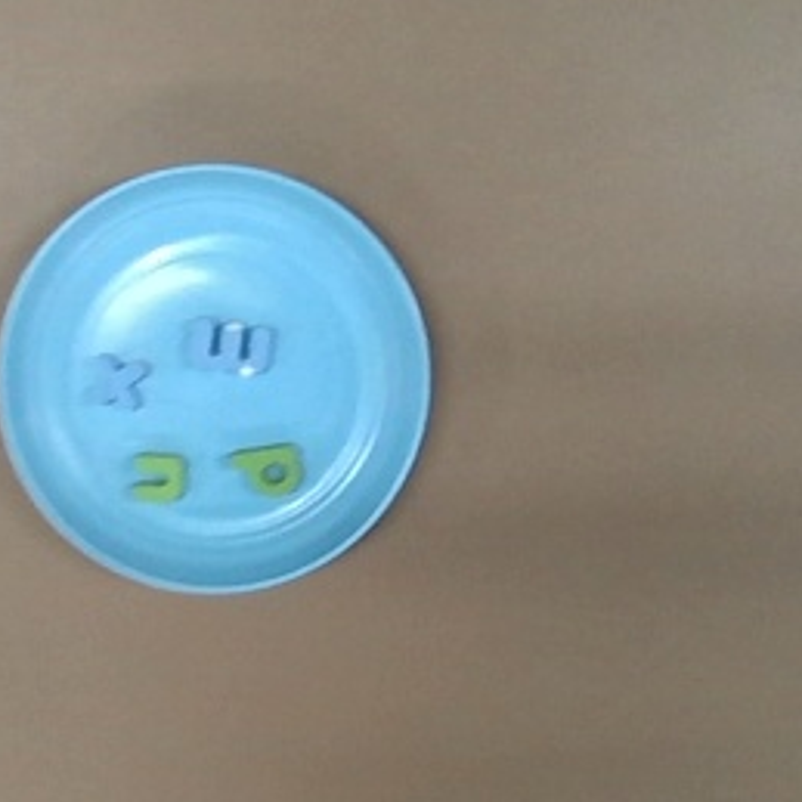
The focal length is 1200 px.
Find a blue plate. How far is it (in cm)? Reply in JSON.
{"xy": [215, 357], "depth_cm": 57.0}
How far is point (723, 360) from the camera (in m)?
0.58
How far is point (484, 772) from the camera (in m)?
0.61
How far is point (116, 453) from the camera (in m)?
0.58
